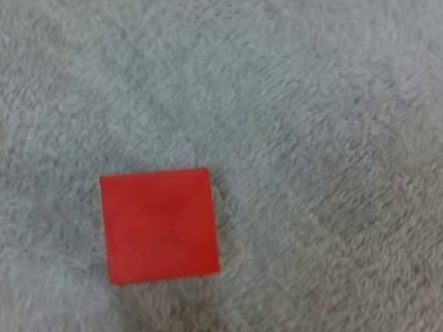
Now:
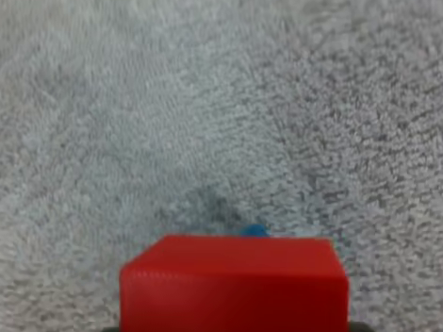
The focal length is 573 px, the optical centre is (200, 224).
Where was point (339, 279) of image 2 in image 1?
on the gripper
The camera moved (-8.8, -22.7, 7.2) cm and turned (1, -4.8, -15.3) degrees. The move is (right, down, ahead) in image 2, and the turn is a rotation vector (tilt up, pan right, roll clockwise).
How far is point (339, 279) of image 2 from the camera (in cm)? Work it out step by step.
Match in image 1: it moves with the camera, so can't triangulate
Estimated depth: about 9.5 cm
